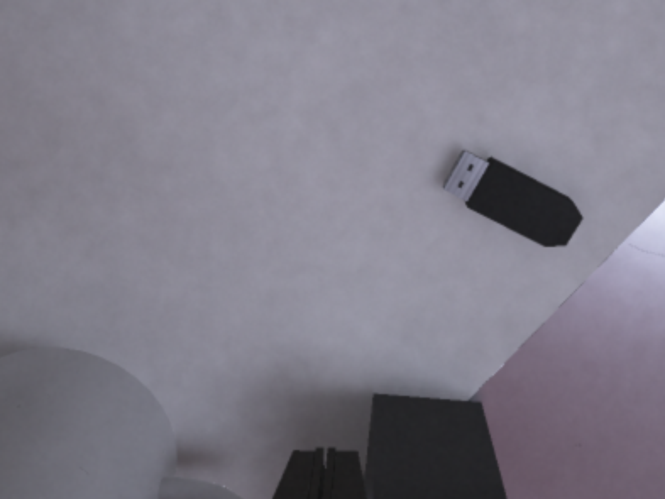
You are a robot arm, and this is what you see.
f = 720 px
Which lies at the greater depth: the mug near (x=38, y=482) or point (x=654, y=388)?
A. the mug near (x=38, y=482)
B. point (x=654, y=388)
B.
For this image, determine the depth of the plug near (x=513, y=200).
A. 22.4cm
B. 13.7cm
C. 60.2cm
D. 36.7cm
A.
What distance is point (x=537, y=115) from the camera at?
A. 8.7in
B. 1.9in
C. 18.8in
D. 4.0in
A.
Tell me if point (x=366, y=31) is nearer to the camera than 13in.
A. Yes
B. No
A.
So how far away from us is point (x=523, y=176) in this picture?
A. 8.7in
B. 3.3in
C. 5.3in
A.
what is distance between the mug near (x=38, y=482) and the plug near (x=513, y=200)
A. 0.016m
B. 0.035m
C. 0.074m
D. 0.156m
D.
